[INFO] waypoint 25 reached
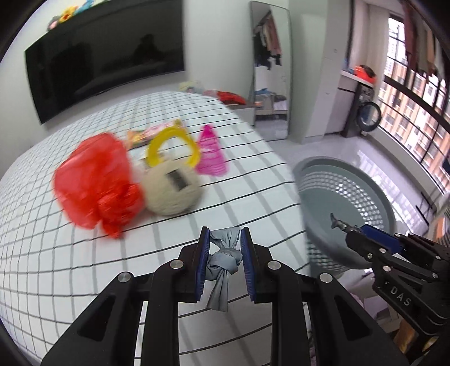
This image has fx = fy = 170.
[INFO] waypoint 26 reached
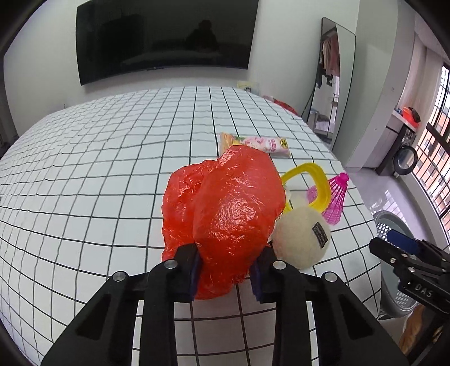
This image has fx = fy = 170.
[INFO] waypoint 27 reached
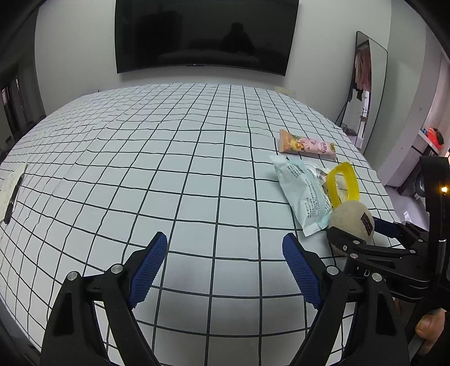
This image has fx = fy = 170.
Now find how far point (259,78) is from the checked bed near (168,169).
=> 51.1 inches
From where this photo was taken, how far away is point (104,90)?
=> 46.0 inches
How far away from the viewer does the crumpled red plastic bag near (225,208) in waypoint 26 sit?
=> 3.4 inches
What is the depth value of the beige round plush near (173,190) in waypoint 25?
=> 7.2 inches
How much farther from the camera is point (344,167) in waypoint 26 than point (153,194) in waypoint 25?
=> 51.1 inches
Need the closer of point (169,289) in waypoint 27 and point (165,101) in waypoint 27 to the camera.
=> point (169,289) in waypoint 27
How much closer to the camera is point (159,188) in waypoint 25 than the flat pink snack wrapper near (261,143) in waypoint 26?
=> 4.0 inches
